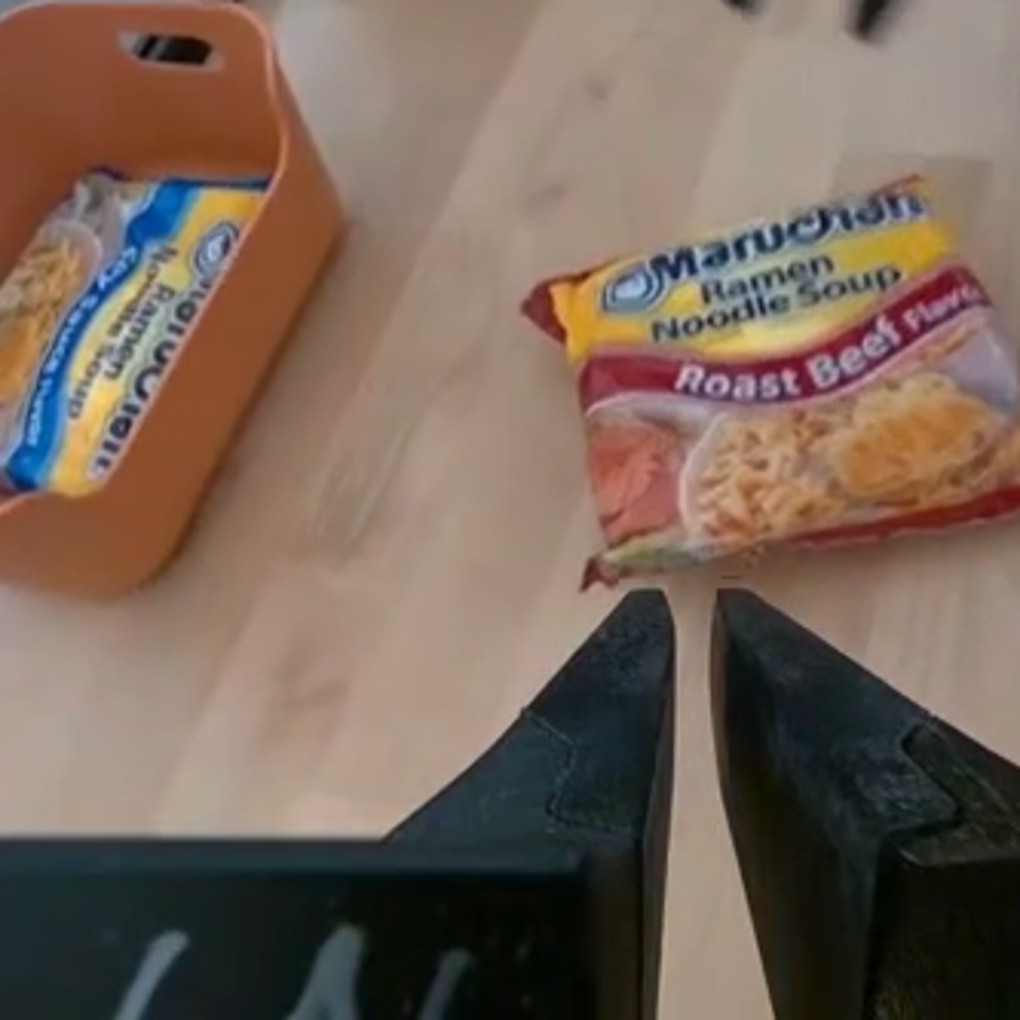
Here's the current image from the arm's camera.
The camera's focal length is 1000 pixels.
Prompt: Which sits further from the lens, the orange bin @ column 47, row 105 or the red-and-yellow noodle packet @ column 816, row 411?
A: the red-and-yellow noodle packet
B: the orange bin
Response: B

Prompt: Teleop here, how wide is the red-and-yellow noodle packet @ column 816, row 411 so I can set the jaws?
A: 11.0cm
B: 5.1cm
C: 7.5cm
Response: A

Prompt: Between the red-and-yellow noodle packet @ column 816, row 411 and the orange bin @ column 47, row 105, how far is it?
A: 14.8cm
B: 70.0cm
C: 32.1cm
D: 152.2cm
Response: C

